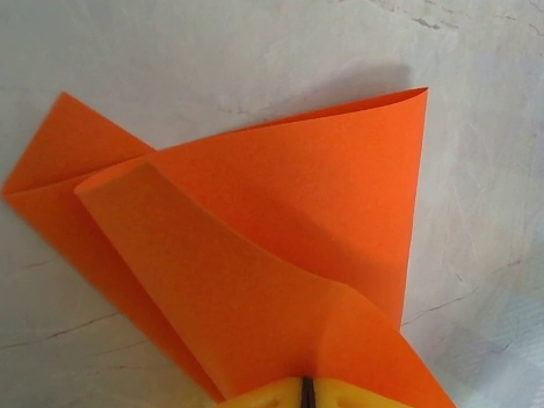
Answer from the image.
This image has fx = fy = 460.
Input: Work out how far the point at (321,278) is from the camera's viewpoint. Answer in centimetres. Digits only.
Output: 8.9
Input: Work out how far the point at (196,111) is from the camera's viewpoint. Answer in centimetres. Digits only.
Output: 7.0
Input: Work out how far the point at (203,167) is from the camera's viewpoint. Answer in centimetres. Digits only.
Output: 7.4
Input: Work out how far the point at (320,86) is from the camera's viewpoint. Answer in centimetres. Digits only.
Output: 8.4
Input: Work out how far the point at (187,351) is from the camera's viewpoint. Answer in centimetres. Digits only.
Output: 8.1
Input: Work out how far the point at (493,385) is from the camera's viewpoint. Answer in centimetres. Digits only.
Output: 21.6
